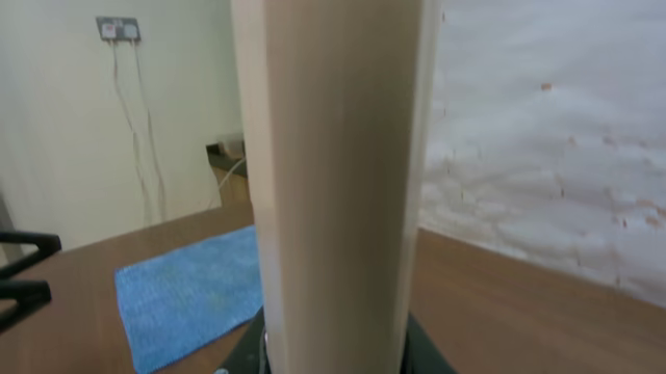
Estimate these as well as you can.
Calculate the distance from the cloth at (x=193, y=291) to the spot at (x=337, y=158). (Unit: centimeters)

The distance is about 53.3 cm.

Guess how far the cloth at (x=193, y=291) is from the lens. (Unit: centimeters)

About 51.1 cm from the camera.

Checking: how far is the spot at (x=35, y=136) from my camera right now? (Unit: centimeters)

I'd say 118.1 cm.

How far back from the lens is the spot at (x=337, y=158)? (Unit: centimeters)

It's 4.6 cm away.

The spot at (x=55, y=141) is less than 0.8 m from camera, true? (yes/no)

no

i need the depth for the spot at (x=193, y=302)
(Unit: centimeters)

That's 48.4 cm.

